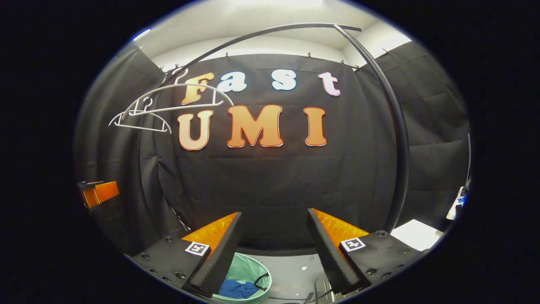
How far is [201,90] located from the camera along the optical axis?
2.766 feet

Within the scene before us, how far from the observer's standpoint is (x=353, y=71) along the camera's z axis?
3.140 ft

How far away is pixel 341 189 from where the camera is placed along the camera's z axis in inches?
34.76

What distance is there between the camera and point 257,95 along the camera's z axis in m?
0.887

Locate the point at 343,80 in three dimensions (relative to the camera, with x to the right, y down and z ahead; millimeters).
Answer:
(665, -782, 936)

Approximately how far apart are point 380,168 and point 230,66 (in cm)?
162.8

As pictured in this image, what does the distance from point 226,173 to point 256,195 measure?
26.5 centimetres

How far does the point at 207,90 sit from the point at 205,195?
90.5cm

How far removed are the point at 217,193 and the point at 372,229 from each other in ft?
4.491

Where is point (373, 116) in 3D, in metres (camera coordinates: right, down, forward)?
(0.914, -0.393, 0.904)

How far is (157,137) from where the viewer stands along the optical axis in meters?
0.750

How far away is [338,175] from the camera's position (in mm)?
887

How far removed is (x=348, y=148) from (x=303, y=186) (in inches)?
18.15

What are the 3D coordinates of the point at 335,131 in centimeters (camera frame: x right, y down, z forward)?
(46.3, -19.4, 88.8)

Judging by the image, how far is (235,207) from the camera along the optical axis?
891mm

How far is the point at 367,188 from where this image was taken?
0.868 meters

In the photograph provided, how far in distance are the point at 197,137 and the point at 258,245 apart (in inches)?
44.03

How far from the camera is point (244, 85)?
896 millimetres
